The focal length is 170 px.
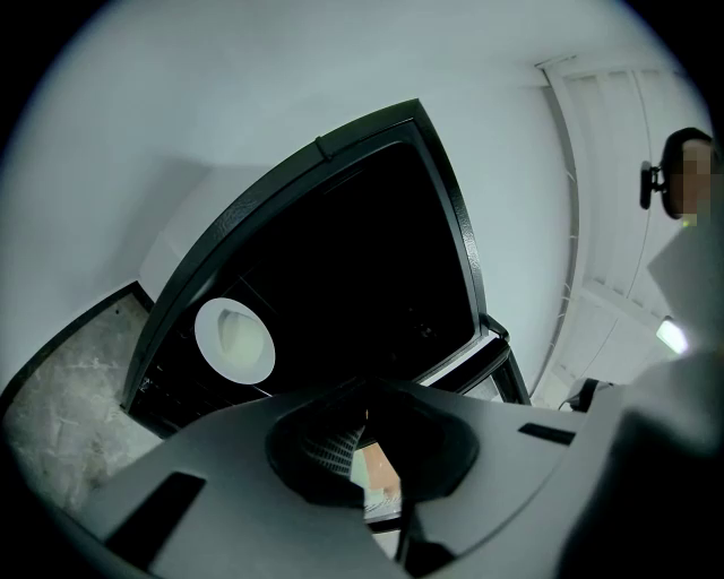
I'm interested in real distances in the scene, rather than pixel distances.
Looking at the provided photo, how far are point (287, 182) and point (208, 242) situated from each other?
0.087 metres

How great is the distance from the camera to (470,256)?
19.3 centimetres

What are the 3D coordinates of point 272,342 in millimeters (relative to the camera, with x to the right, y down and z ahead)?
(-169, 94, 287)

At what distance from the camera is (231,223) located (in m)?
0.116

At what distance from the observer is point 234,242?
12.5cm

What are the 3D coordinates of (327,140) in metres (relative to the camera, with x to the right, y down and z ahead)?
(-0.029, -0.120, 0.108)

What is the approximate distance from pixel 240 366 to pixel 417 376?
0.283m

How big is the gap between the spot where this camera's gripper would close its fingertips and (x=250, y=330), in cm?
21.5

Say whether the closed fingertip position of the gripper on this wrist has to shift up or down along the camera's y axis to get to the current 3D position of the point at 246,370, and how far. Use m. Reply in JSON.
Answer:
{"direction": "down", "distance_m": 0.062}

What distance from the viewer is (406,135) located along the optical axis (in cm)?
12.0

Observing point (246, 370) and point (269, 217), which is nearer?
point (269, 217)

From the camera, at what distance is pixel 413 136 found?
12.2 centimetres

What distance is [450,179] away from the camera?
0.149 metres

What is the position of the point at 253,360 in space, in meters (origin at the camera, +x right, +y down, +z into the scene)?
(-0.168, 0.106, 0.225)

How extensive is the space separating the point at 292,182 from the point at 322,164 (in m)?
0.029

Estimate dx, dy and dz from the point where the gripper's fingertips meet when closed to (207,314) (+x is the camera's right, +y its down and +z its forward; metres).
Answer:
(-0.231, -0.020, 0.083)

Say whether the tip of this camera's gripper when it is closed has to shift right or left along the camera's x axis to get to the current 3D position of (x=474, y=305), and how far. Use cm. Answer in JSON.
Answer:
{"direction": "right", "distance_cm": 16.3}

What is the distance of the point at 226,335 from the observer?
0.203m

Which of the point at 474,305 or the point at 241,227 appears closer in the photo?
the point at 241,227

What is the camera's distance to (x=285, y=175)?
11.3 centimetres

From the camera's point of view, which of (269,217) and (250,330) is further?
(250,330)

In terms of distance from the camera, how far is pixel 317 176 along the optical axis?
0.395 ft

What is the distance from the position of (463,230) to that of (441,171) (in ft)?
0.232

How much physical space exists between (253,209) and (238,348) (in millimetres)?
195

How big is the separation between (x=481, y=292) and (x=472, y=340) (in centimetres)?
9.9
